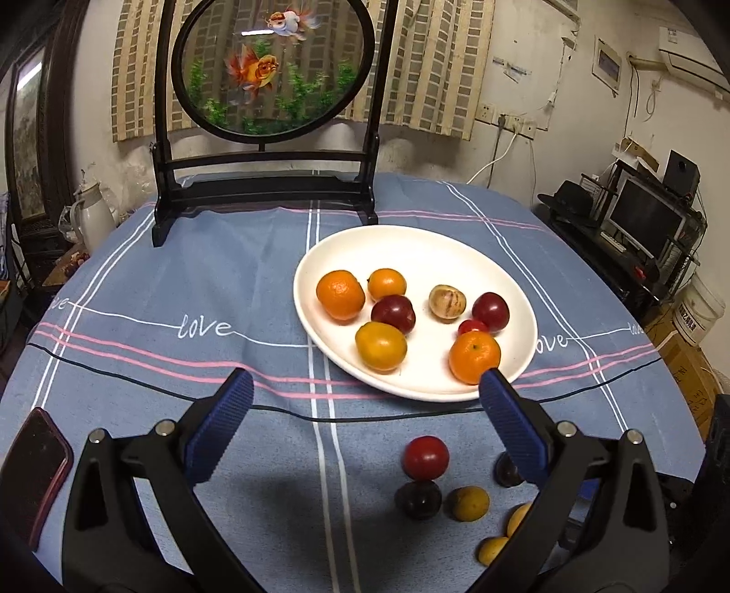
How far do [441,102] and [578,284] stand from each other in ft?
2.611

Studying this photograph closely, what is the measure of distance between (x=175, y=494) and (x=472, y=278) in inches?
13.89

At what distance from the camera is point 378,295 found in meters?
0.270

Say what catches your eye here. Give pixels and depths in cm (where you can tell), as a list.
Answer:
- goldfish screen (274, 69): 29.2 cm
- phone (34, 475)

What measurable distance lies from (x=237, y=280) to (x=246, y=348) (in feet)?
0.324

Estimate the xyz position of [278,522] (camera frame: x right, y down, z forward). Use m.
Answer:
(-0.055, 0.148, 0.125)

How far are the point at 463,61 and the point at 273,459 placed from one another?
1158mm

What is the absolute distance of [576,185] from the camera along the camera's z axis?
3.079 feet

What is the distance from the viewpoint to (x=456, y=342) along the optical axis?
0.222 m

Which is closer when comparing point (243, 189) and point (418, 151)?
point (243, 189)

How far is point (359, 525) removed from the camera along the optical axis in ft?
0.435

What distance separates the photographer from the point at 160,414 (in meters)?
0.161

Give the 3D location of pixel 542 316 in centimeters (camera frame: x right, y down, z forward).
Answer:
(22.7, 3.5, 30.6)

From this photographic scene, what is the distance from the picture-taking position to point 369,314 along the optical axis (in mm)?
276

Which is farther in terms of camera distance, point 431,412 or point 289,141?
point 289,141

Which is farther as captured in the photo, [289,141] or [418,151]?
[418,151]

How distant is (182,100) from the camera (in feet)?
0.911

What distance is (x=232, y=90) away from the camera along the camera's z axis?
0.296 metres
